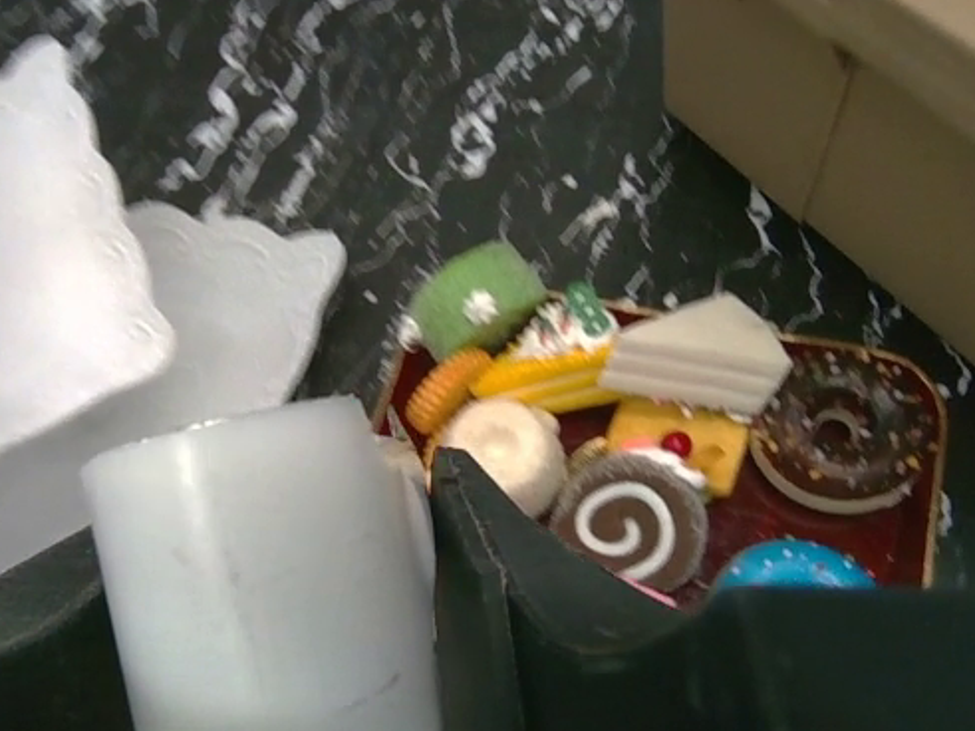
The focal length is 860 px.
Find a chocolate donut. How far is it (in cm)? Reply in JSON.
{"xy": [842, 430], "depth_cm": 35.4}
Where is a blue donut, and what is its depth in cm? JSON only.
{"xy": [791, 563], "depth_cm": 33.7}
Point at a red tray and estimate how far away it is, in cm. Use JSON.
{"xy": [755, 515], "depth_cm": 37.2}
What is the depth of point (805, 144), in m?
0.375
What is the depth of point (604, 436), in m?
0.399
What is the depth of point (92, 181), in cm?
36.0
